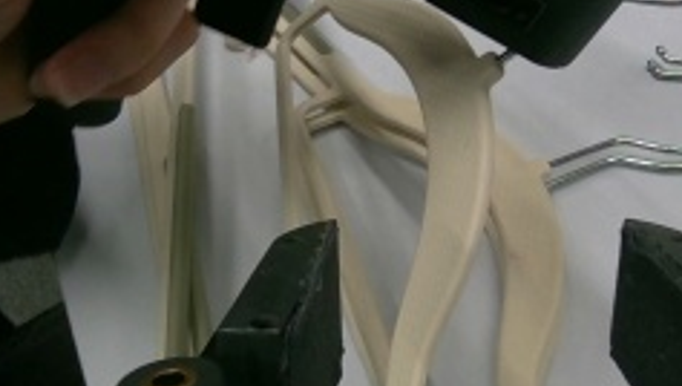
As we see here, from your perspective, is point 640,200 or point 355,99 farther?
point 355,99

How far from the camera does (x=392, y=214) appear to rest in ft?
0.71

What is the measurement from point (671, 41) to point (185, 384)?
0.759 feet

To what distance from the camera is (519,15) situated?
0.14 meters

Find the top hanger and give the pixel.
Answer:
(450, 217)

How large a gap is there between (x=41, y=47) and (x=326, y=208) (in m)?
0.10

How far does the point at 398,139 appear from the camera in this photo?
234 mm

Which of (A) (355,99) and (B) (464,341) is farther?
(A) (355,99)

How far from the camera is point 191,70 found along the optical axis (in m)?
0.30

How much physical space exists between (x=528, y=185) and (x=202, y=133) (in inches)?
5.50

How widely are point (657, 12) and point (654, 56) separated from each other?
27 mm

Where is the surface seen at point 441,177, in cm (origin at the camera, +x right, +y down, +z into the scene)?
(2.7, -0.4, 16.2)

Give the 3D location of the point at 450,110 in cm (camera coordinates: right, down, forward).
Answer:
(2.9, -2.2, 16.4)

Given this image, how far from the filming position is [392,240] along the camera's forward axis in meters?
0.21

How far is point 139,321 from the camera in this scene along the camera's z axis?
22.1 centimetres

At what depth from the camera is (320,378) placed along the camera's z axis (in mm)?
86

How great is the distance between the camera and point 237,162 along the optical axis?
0.26 metres
